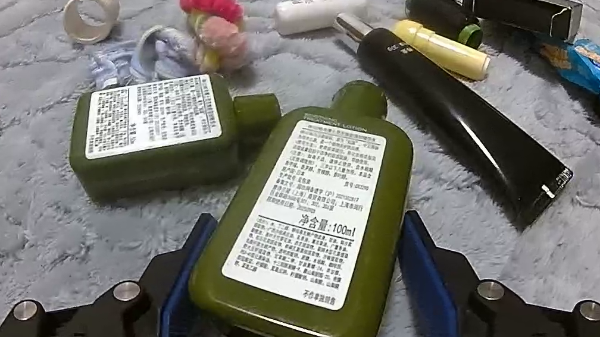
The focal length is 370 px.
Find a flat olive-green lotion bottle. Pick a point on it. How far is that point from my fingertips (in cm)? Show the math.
Where the fingertips would meet: pixel (310, 222), depth: about 13.1 cm
Flat olive-green lotion bottle: pixel (310, 214), depth: about 9.5 cm
Ahead = object depth - fingertip depth = 9.5 - 13.1 = -3.6 cm
Right of the fingertips: about 0.0 cm
Down from the fingertips: about -1.2 cm
Straight-line distance = sqrt(ahead^2 + right^2 + down^2) = sqrt((-3.6)^2 + 0.0^2 + (-1.2)^2) = 3.8 cm
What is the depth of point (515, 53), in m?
0.20
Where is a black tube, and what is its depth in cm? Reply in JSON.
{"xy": [459, 125], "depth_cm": 14.5}
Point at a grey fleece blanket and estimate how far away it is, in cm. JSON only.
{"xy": [12, 220], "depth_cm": 10.9}
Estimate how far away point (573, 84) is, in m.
0.18
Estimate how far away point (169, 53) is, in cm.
14.5
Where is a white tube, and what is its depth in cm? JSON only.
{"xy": [319, 12], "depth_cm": 20.0}
